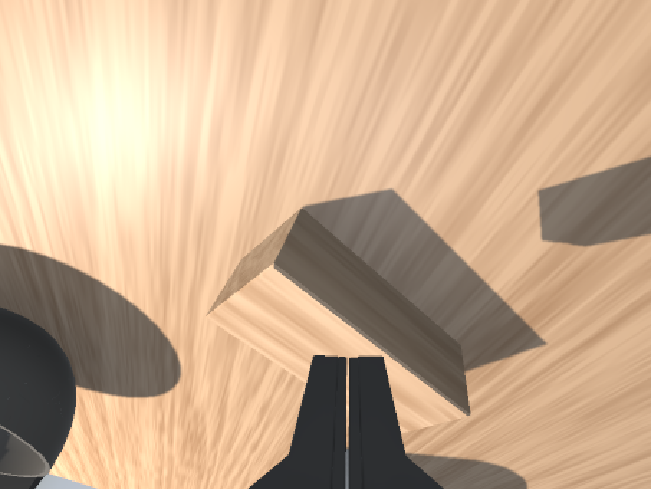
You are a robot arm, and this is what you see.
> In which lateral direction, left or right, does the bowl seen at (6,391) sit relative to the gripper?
Left.
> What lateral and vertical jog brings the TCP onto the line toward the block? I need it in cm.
0.3 centimeters left and 0.1 centimeters up.
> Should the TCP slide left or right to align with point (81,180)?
Left.
